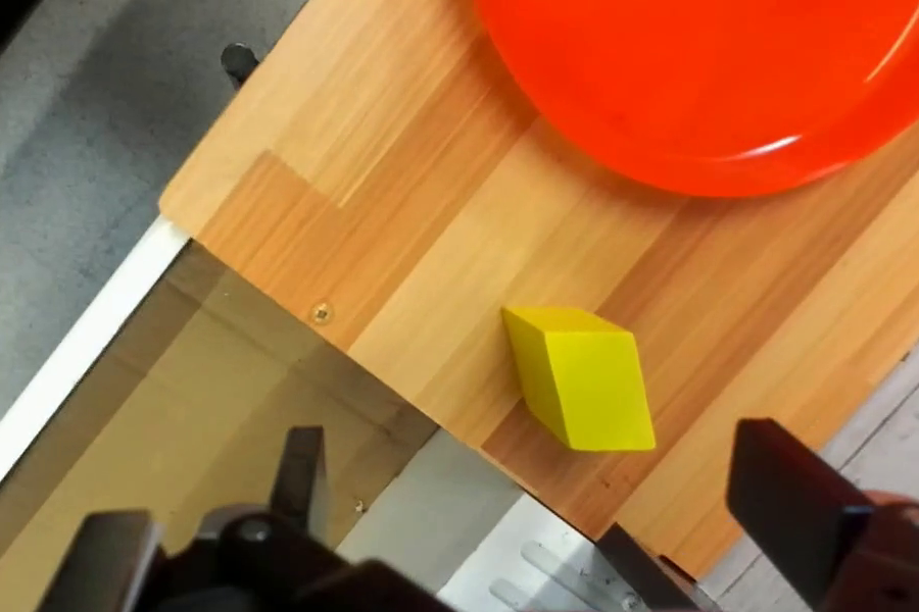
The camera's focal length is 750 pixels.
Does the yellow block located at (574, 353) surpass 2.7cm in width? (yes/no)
yes

